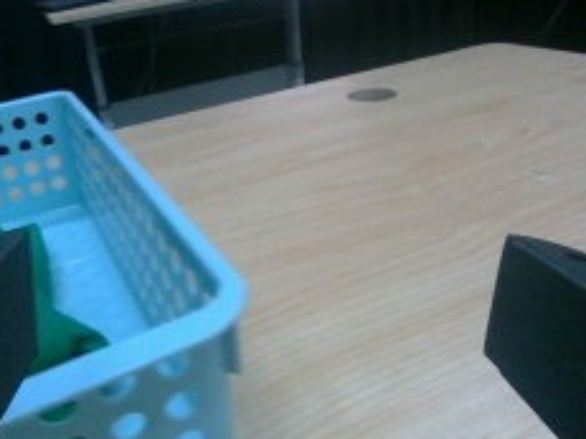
what is the distance from camera to the spot at pixel (34,156) minus the distance to the basket at (161,244)
Roughly is fine. Something like 16 cm.
what is the distance from camera to the spot at pixel (216,57) minus the distance to the spot at pixel (551,107)
Roughly is fine. Something like 161 cm.
what is the distance from camera to the spot at pixel (117,265) minus the distance to the spot at pixel (62,326)
Roughly is fine. Something like 9 cm.
what is the distance from camera to the spot at pixel (133,24) minus the distance to the spot at pixel (315,209)
Roughly is fine. Something like 154 cm.
Estimate the real-world distance between the basket at (161,244) and the spot at pixel (62,326). Roughly is fine. Roughly 6 cm in a straight line.
Please give distance of the spot at pixel (133,24) from the spot at pixel (216,57). Roughly is fine. About 35 cm apart.
Let me check the distance from the spot at pixel (551,107) to the spot at pixel (117,265). Roughly is fine. ~39 cm
